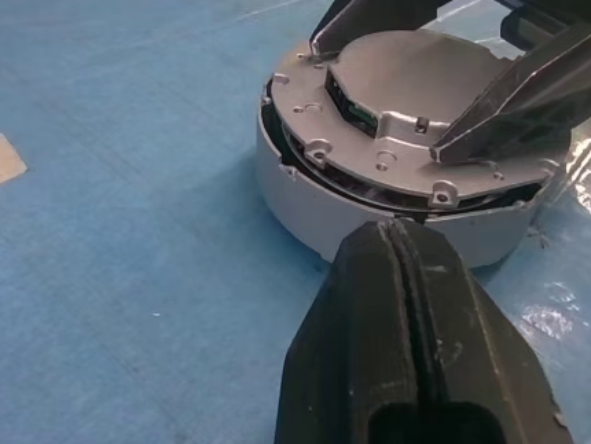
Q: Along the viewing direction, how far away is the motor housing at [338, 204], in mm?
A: 138 millimetres
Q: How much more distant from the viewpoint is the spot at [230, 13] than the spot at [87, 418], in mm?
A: 144 millimetres
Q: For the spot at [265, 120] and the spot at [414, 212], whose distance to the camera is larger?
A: the spot at [265, 120]
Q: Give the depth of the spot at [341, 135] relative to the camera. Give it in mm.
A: 145 millimetres
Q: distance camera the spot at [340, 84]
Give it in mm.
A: 153 millimetres
